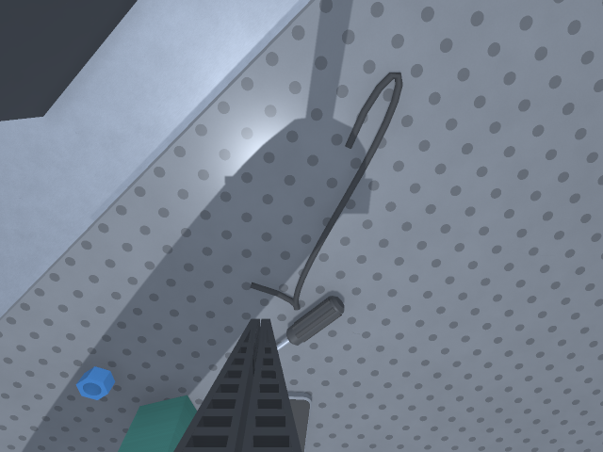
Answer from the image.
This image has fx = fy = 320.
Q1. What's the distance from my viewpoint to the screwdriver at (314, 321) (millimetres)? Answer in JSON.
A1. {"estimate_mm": 271}

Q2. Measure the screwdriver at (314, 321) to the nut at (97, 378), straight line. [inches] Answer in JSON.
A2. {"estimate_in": 8.4}

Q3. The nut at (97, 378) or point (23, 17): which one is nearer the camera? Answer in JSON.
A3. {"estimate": "nut at (97, 378)"}

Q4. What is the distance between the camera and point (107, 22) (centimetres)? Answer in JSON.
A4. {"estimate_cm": 67.9}

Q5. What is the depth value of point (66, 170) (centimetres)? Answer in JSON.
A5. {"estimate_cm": 84.0}

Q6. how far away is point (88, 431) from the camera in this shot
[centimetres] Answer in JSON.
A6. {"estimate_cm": 34.4}

